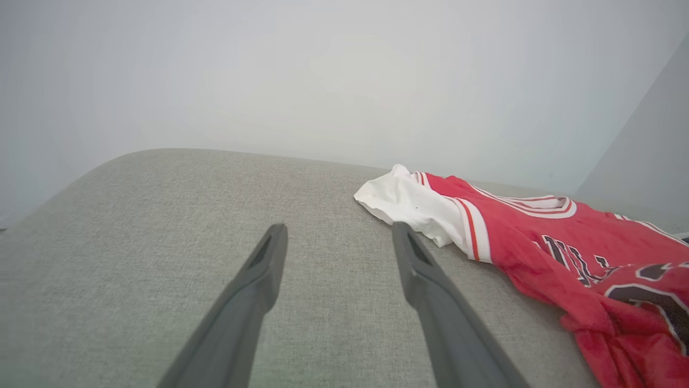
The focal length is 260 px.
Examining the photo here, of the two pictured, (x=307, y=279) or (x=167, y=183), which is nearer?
(x=307, y=279)

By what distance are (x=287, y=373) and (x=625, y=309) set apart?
23.9cm

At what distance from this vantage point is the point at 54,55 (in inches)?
16.57

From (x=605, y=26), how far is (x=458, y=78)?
29.5 cm

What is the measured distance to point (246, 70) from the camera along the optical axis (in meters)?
0.471

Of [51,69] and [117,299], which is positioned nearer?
[117,299]

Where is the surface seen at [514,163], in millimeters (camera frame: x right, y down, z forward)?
(410, -56, 617)

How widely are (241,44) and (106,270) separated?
1.300ft

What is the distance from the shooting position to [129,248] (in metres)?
0.220

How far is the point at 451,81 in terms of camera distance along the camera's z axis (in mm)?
507

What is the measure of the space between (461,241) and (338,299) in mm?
123

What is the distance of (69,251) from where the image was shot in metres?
0.213

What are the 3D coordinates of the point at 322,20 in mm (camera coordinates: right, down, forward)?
(-33, -278, 437)

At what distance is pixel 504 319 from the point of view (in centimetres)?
19.6

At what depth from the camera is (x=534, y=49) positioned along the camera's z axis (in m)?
0.484

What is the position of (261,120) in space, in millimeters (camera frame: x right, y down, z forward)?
(-159, -132, 523)

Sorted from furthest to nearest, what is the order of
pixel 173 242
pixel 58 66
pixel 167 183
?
pixel 58 66
pixel 167 183
pixel 173 242

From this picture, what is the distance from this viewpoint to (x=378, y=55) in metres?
0.474

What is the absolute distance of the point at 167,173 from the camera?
321 mm

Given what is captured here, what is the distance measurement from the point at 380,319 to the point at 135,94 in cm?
56.6

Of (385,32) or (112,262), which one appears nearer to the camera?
(112,262)

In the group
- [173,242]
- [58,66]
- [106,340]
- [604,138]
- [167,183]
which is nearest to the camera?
[106,340]

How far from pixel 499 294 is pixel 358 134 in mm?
404
